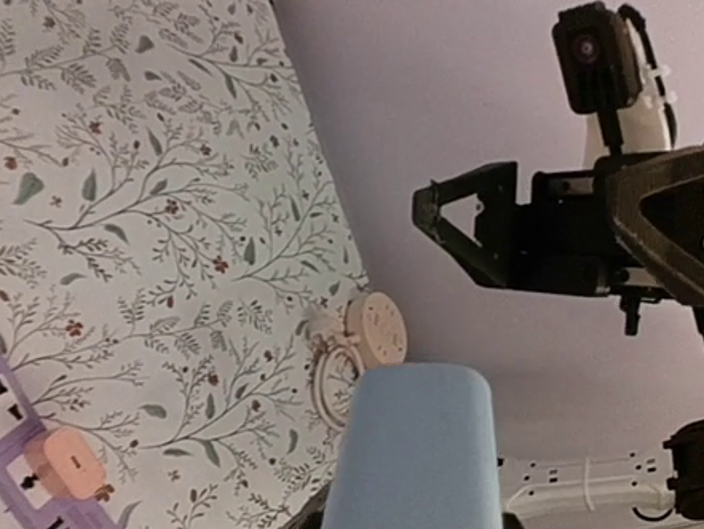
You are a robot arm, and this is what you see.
> Depth comparison between the spot at (644, 379) and the spot at (21, 267): which is farther?
(1) the spot at (644, 379)
(2) the spot at (21, 267)
1
> What's the depth of the spot at (292, 393) in this frame?
(1) 34 centimeters
(2) 57 centimeters
2
> Let me know the depth of the spot at (154, 523).
(1) 82 centimeters
(2) 38 centimeters
2
> The spot at (299, 457) from the spot at (326, 101), distance?
(1) 32 centimeters
(2) 54 centimeters
2
> What's the 3D distance the spot at (154, 523) to the spot at (21, 267)?
(1) 22 centimeters
(2) 41 centimeters
1
